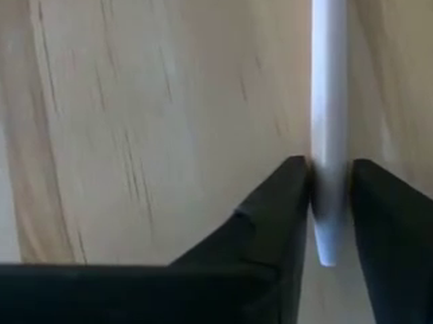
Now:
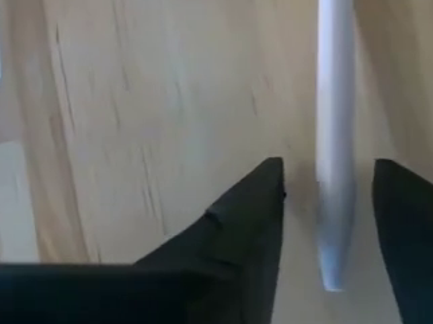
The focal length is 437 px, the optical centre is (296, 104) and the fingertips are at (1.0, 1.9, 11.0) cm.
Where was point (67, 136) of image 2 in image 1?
[50, 118]
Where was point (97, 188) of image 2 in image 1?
[81, 170]
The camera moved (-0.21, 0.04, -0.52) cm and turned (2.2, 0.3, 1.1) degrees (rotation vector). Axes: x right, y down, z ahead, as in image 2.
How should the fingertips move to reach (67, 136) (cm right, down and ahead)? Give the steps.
Match in image 1: (50, 118)
Lens distortion: small
With the camera's turn undone = (50, 118) rotated by (-2.2, -0.3, -1.1) degrees = (47, 140)
Disparity in x = 47 - 67 = -20 px
Pixels from centre = 47 - 296 = -249 px
Depth = (focal length · move right - pixels from centre · move ahead) / disparity = (437 · (-0.21) - (-249) · (-0.52)) / (-20) = (-91.77 - 129.48) / (-20) = -221.25 / (-20) = 11.1 cm
Right of the camera = (x - centre x) · depth / focal length = (67 - 296) · 11.1 / 437 = -5.8 cm
Down from the camera = (y - centre y) · depth / focal length = (136 - 104) · 11.1 / 437 = 0.8 cm
Offset = (right, down, depth) - fingertips = (-5.8, 0.8, 11.1) - (1.0, 1.9, 11.0) = (-6.8, -1.1, 0.1) cm
Between the fingers? no
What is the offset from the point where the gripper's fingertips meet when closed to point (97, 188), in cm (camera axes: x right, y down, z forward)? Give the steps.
Match in image 1: (81, 170)
Lens distortion: small
With the camera's turn undone = (81, 170) rotated by (-2.2, -0.3, -1.1) degrees = (78, 192)
Disparity in x = 78 - 97 = -19 px
Pixels from centre = 78 - 296 = -218 px
Depth = (focal length · move right - pixels from centre · move ahead) / disparity = (437 · (-0.21) - (-218) · (-0.52)) / (-19) = (-91.77 - 113.36) / (-19) = -205.13 / (-19) = 10.8 cm
Right of the camera = (x - centre x) · depth / focal length = (97 - 296) · 10.8 / 437 = -4.9 cm
Down from the camera = (y - centre y) · depth / focal length = (188 - 104) · 10.8 / 437 = 2.1 cm
Offset = (right, down, depth) - fingertips = (-4.9, 2.1, 10.8) - (1.0, 1.9, 11.0) = (-5.9, 0.2, -0.2) cm
Between the fingers? no
